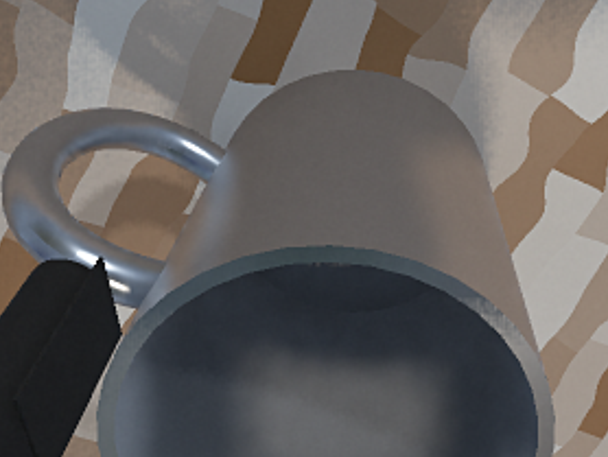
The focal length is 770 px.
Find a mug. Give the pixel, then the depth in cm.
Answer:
(311, 366), 21.9 cm

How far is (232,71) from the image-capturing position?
21.7cm

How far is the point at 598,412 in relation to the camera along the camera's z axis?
0.850 ft

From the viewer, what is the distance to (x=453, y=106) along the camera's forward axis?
21.5cm

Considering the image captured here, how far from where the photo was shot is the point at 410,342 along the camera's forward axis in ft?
0.73

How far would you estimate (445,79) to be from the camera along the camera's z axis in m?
0.21

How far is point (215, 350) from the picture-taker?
0.654ft
